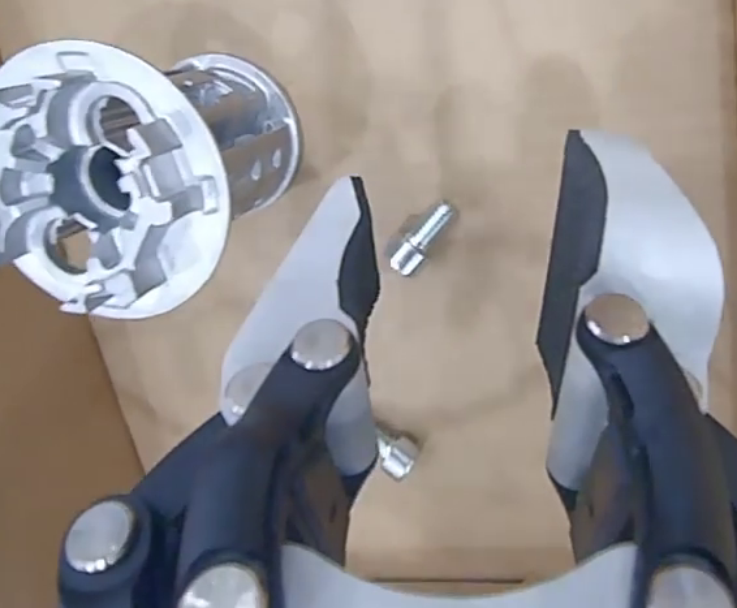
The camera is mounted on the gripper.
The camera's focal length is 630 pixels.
Depth of the small silver bolt seen at (418, 237) from the viewer, in centimeters? Tell me briefly.
Somewhere near 17.2 centimetres.
Check which of the spot at pixel (366, 145) and the silver flanged hub seen at (102, 176) is farther from the camera. Answer in a sentence.
The spot at pixel (366, 145) is the farther one.
How far is the spot at pixel (356, 395) from me, looking through this camera, in centimeters? Tell me briefly.
8.9 centimetres.
